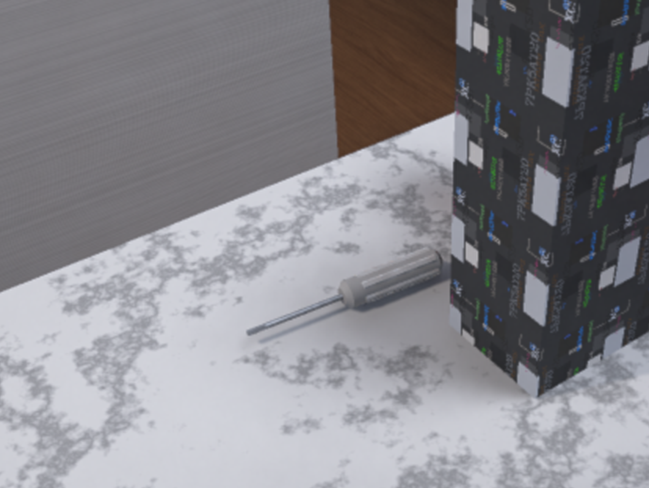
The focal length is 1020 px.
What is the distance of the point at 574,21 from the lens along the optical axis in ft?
1.15

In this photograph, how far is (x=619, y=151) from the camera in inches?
15.99

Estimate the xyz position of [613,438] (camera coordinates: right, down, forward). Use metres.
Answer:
(0.129, 0.086, 0.448)

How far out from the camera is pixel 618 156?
1.336ft

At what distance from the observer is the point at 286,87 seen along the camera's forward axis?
102.1 cm

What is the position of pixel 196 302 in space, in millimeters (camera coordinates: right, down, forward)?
(-67, 30, 538)

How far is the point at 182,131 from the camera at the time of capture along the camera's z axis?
98.2 cm

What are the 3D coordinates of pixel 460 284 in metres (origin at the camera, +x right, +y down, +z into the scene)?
(0.065, 0.020, 0.487)

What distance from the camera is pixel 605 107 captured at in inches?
15.21

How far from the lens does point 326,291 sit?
0.54m

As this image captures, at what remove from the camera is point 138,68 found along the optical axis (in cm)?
92.2

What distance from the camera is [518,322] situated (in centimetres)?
45.6
